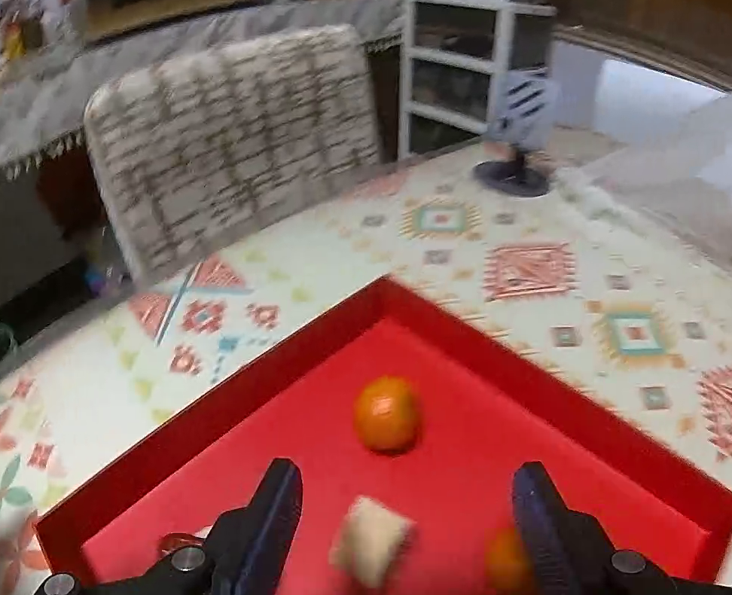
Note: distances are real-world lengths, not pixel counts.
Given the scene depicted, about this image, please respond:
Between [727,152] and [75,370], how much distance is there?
1.905 feet

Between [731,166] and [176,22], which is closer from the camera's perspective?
[731,166]

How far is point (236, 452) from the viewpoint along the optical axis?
0.712 feet

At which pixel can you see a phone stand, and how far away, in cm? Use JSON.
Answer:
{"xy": [518, 131], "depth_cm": 40.0}

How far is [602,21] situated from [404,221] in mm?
1419

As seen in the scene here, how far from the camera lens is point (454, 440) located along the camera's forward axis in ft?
0.717

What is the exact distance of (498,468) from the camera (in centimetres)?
20.6

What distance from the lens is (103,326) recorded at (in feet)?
0.975

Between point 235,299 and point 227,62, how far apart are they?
0.355 meters

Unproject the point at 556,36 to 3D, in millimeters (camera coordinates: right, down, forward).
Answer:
(597, -880, 1254)

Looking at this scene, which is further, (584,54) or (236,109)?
(584,54)

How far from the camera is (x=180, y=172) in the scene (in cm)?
50.7

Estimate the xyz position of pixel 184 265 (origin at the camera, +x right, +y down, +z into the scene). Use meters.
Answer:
(-0.143, -0.028, 0.347)

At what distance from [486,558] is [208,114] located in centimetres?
52.8

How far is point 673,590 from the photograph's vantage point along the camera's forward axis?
0.053m

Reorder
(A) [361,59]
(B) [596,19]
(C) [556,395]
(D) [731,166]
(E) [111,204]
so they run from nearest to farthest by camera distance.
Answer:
(C) [556,395] → (D) [731,166] → (E) [111,204] → (A) [361,59] → (B) [596,19]

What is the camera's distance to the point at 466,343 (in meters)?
0.242

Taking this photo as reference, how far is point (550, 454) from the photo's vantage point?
8.21 inches
